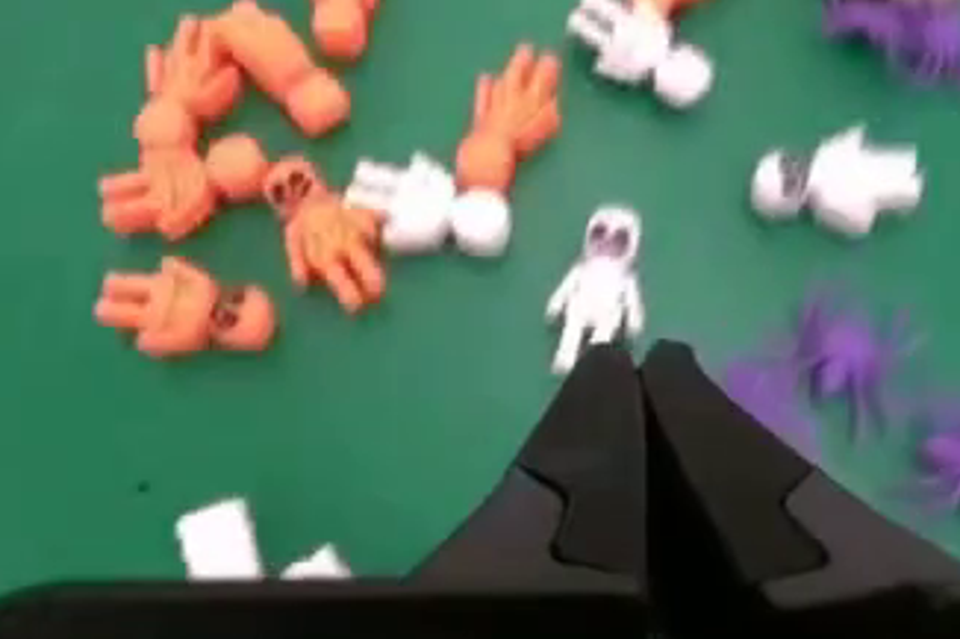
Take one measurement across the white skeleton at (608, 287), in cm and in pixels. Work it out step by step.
Physical size ≈ 1.7 cm
Edge pixels: (554, 289), (639, 286)
Size in the image = sqrt((639 - 554)^2 + (289 - 286)^2) = 85 px
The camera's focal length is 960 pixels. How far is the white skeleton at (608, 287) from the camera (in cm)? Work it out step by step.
Depth = focal length * physical size / size in the image = 960 * 1.7 / 85 = 19.2 cm
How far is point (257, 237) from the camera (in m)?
0.21
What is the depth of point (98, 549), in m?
0.18
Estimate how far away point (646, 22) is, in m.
0.22
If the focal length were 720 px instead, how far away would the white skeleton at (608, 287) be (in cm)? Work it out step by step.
Depth = focal length * physical size / size in the image = 720 * 1.7 / 85 = 14.4 cm
